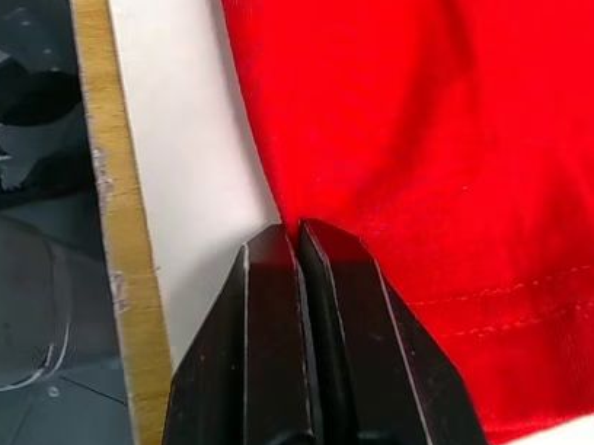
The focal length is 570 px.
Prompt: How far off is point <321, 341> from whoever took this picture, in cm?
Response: 7.3 cm

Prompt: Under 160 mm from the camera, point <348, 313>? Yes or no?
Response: Yes

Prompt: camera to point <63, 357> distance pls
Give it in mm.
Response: 344 mm

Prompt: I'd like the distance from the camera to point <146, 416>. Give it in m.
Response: 0.095 m

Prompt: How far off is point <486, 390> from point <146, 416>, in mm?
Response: 56 mm

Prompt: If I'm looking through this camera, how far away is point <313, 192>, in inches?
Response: 4.0 in

